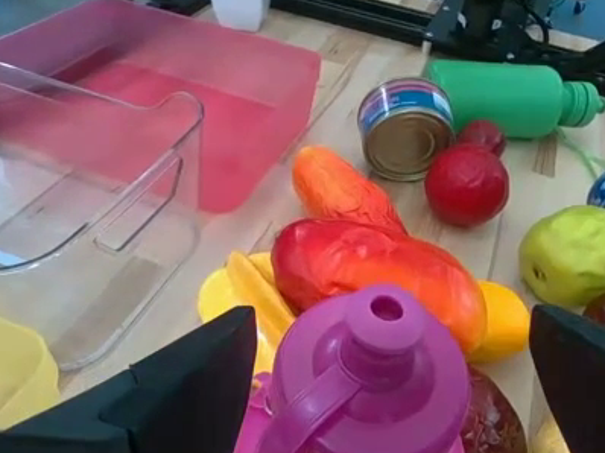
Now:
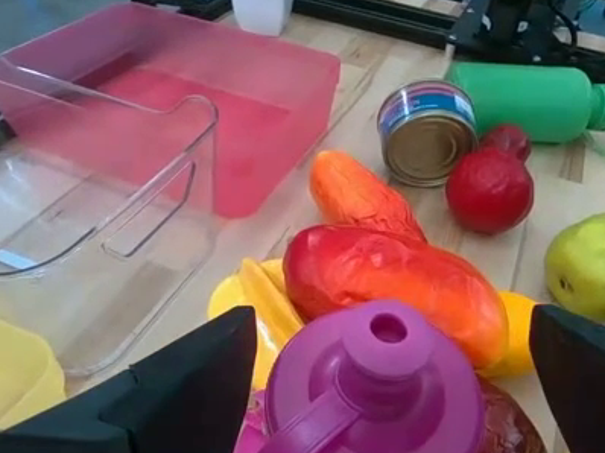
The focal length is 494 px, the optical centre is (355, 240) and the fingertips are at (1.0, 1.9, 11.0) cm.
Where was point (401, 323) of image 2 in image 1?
[398, 304]
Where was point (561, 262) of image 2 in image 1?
[535, 252]
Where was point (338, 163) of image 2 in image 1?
[321, 159]
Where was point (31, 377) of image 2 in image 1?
[24, 372]
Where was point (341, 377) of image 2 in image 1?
[343, 353]
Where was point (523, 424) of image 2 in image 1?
[501, 404]
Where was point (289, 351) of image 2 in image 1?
[293, 334]
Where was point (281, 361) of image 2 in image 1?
[286, 342]
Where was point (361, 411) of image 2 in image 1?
[361, 383]
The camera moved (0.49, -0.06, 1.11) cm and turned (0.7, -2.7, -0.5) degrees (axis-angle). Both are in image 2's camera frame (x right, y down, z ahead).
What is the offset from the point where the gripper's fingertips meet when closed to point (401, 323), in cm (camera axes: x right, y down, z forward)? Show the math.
Same point in image 1: (398, 304)
Lens distortion: small
Corrected for the turn = (398, 304) rotated by (-0.7, 2.7, 0.5) degrees = (421, 311)
Disparity in x = 421 - 401 = 20 px
Pixels from centre = 421 - 355 = 66 px
Depth = (focal length * move right - pixels from centre * move ahead) / disparity = (494 * 0.49 - 66 * 1.11) / 20 = (242.06 - 73.26) / 20 = 168.8 / 20 = 8.4 cm
Right of the camera = (x - centre x) * depth / focal length = (401 - 355) * 8.4 / 494 = 0.8 cm
Down from the camera = (y - centre y) * depth / focal length = (323 - 240) * 8.4 / 494 = 1.4 cm
Offset = (right, down, depth) - fingertips = (0.8, 1.4, 8.4) - (1.0, 1.9, 11.0) = (-0.2, -0.5, -2.6) cm
Is that point where the fingertips would close? maybe
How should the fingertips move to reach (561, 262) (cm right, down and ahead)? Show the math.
Same point in image 1: (535, 252)
Lens distortion: small
Corrected for the turn = (535, 252) rotated by (-0.7, 2.7, 0.5) degrees = (562, 260)
Disparity in y = 260 - 262 = -2 px, too small to triangulate
Estimated depth ~ 33.2 cm
Right of the camera = (x - centre x) * depth / focal length = (561 - 355) * 33.2 / 494 = 13.8 cm
Down from the camera = (y - centre y) * depth / focal length = (262 - 240) * 33.2 / 494 = 1.5 cm
Offset = (right, down, depth) - fingertips = (13.8, 1.5, 33.2) - (1.0, 1.9, 11.0) = (12.8, -0.4, 22.2) cm
Is that point where the fingertips would close? no
